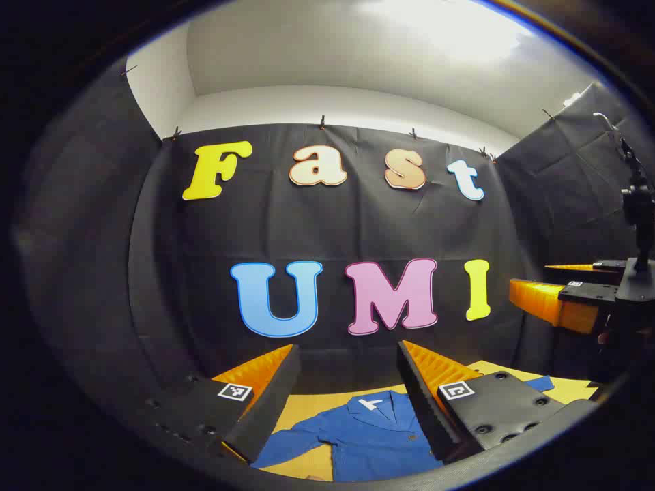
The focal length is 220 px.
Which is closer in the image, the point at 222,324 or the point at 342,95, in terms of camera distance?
the point at 222,324

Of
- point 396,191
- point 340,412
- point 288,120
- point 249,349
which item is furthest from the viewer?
point 288,120

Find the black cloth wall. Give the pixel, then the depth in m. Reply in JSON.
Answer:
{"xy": [347, 225], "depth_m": 0.793}

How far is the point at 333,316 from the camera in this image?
2.420ft

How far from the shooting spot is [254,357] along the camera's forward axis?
26.83 inches

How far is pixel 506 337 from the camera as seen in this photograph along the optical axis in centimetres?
71.2

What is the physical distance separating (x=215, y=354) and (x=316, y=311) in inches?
18.37

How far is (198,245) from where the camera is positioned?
2.408ft

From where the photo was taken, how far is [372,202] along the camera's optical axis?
0.807m

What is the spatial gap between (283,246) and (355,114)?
1.197 meters

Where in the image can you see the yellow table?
[312, 464]

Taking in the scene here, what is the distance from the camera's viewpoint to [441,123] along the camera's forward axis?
54.22 inches

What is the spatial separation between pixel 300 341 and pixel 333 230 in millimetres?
475

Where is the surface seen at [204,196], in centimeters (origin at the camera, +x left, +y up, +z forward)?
(50.8, 22.7, 77.2)

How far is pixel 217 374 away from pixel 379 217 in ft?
3.199

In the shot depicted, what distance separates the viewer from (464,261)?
0.772m

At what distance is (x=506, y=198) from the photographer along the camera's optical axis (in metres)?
0.873

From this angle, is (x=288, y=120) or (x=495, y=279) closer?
(x=495, y=279)

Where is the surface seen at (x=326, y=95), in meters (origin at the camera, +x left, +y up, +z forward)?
(0.039, 1.285, 1.281)
